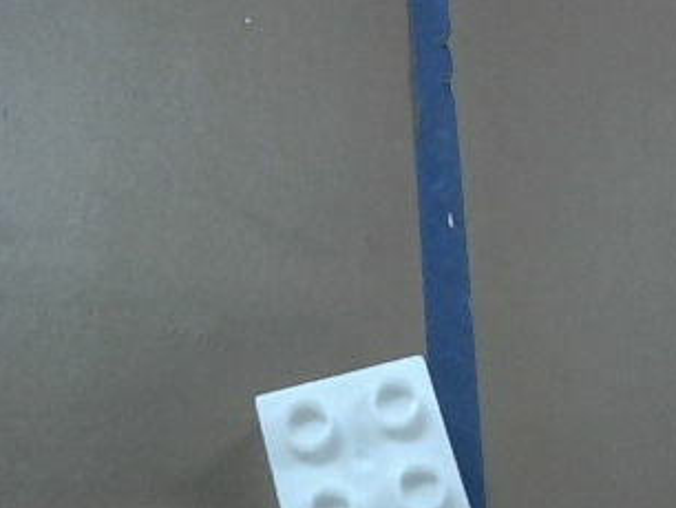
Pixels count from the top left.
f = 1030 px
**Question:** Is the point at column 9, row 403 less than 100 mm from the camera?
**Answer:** Nope.

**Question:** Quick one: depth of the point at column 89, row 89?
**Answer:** Approx. 9.1 in.

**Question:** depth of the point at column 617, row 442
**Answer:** Approx. 8.1 in.

